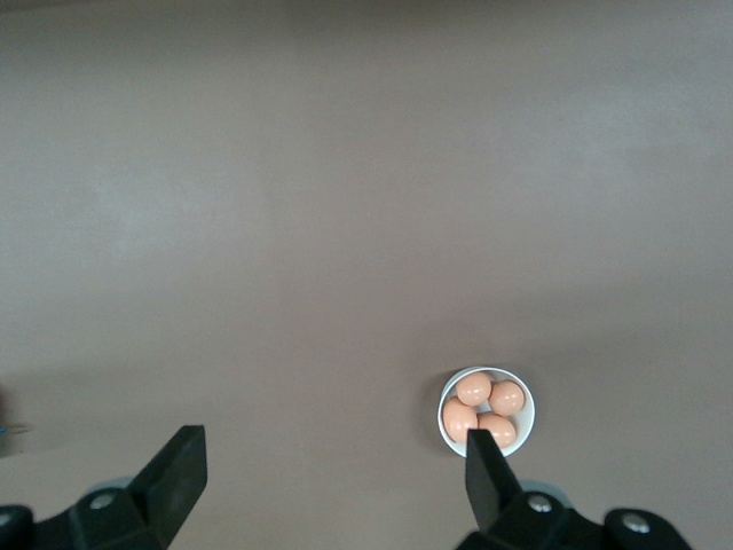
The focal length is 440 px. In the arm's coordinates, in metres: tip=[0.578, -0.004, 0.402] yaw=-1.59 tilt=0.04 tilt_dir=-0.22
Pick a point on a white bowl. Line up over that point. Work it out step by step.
White bowl: pixel (522, 421)
Where the gripper would land: (354, 301)
Gap right in the picture ~ 0.204 m
Gap up in the picture ~ -0.145 m
Picture right, in the arm's axes = (cos(yaw), sin(yaw)) = (cos(-1.59), sin(-1.59)) = (-0.019, -1.000)
Picture up, in the arm's axes = (-sin(yaw), cos(yaw)) = (1.000, -0.019)
Move = gap right * picture right + gap up * picture up = 0.204 * (-0.019, -1.000) + (-0.145) * (1.000, -0.019) = (-0.149, -0.201) m
Target = tip + move = (0.578, -0.004) + (-0.149, -0.201) = (0.429, -0.205) m
Length of the move = sqrt((-0.149)**2 + (-0.201)**2) = 0.250 m
Lined up before moving (within 0.02 m)? 0.250 >= 0.02, so no
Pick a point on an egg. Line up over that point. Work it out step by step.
Egg: pixel (459, 417)
Where the gripper would land: (354, 301)
Gap right in the picture ~ 0.125 m
Gap up in the picture ~ -0.137 m
Picture right, in the arm's axes = (cos(yaw), sin(yaw)) = (cos(-1.59), sin(-1.59)) = (-0.019, -1.000)
Picture up, in the arm's axes = (-sin(yaw), cos(yaw)) = (1.000, -0.019)
Move = gap right * picture right + gap up * picture up = 0.125 * (-0.019, -1.000) + (-0.137) * (1.000, -0.019) = (-0.139, -0.122) m
Target = tip + move = (0.578, -0.004) + (-0.139, -0.122) = (0.439, -0.126) m
Length of the move = sqrt((-0.139)**2 + (-0.122)**2) = 0.185 m
Lined up before moving (within 0.02 m)? 0.185 >= 0.02, so no
